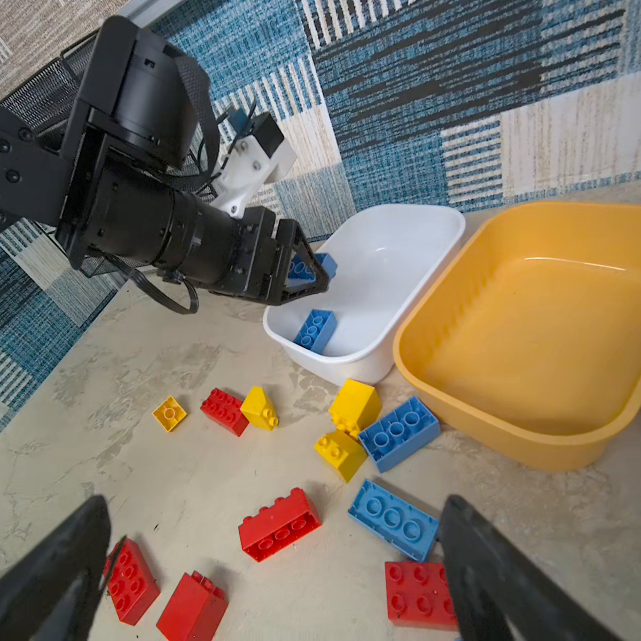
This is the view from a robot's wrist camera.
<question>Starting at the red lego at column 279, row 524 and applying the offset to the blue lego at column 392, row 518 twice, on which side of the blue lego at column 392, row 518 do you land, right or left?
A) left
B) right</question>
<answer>B)</answer>
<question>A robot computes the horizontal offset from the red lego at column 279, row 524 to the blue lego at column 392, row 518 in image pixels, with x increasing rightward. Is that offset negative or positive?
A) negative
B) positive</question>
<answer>B)</answer>
